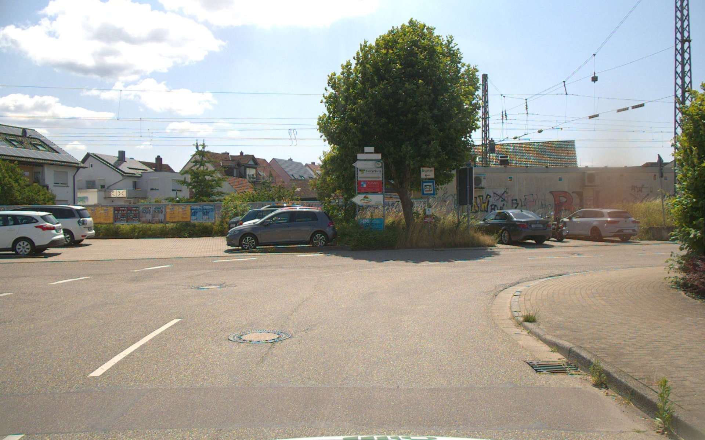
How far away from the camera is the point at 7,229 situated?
66.2 ft

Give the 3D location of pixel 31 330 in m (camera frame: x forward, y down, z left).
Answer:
(8.37, 1.54, 4.61)

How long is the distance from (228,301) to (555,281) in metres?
7.37

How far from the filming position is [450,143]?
78.2 ft

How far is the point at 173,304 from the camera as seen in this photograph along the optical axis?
34.4 ft

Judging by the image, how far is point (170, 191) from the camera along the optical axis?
75.4 meters

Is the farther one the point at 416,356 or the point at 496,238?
the point at 496,238

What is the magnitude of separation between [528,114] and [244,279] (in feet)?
112

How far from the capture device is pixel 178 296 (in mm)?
11446

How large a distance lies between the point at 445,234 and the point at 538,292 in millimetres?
12920

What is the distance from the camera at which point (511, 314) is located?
930cm

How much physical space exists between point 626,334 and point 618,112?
29636 mm

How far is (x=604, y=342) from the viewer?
6594mm

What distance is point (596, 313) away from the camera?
8728 mm

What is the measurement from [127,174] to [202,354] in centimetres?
7203

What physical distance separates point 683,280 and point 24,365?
10777mm

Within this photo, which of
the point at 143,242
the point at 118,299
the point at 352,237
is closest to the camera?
the point at 118,299

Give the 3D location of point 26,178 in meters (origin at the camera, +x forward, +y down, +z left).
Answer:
(56.87, -3.48, 31.80)

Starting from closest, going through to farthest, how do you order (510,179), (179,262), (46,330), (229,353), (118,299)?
(229,353) < (46,330) < (118,299) < (179,262) < (510,179)

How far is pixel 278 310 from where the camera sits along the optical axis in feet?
31.0

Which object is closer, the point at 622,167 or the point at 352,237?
the point at 352,237

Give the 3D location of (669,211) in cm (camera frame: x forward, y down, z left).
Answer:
(1098, -10, -577)

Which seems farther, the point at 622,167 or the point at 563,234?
the point at 622,167
